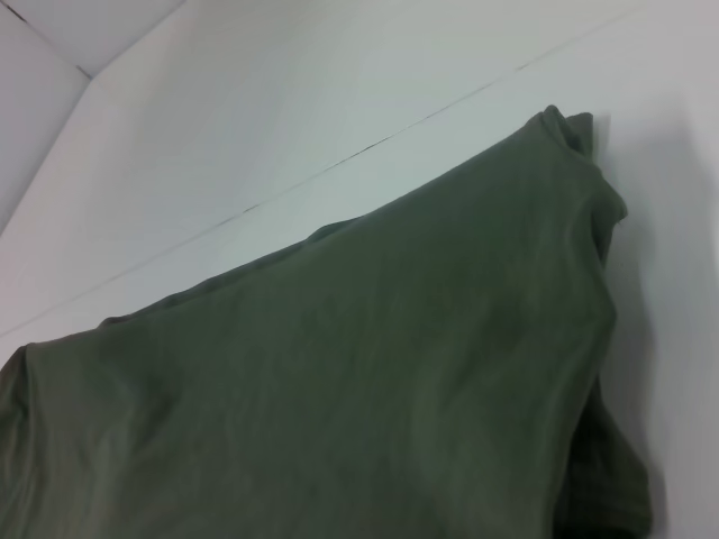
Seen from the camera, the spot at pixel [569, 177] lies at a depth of 29.0 centimetres.
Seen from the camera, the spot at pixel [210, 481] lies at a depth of 34.6 centimetres.
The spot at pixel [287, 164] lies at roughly 52.1 centimetres from the camera.
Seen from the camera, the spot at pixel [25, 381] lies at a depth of 53.3 centimetres.
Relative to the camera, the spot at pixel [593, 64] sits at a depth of 35.5 centimetres.
